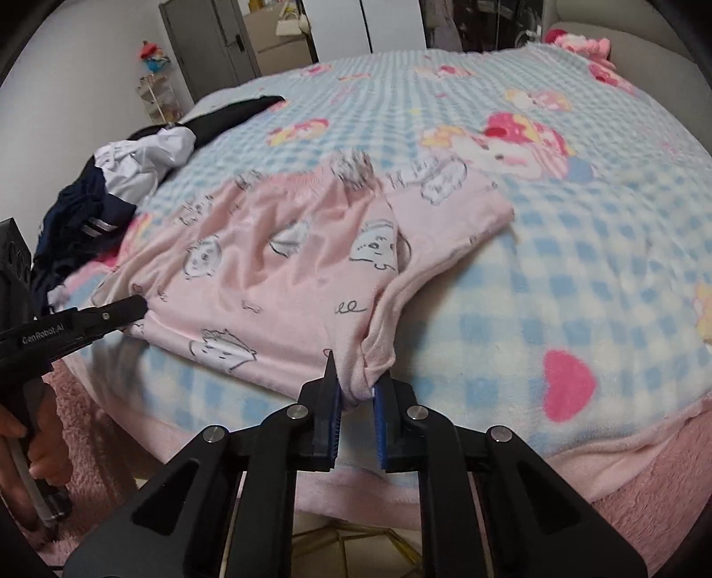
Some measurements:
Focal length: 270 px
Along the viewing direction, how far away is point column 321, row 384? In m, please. I'd estimate 0.096 m.
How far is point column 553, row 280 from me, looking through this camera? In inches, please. I'd estimate 4.8 in.
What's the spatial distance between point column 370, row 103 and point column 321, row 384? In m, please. About 0.511 m.
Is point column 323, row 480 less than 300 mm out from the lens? yes
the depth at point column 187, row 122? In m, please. It's about 0.506 m away.
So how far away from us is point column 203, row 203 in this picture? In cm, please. It's roughly 20.8 cm from the lens.
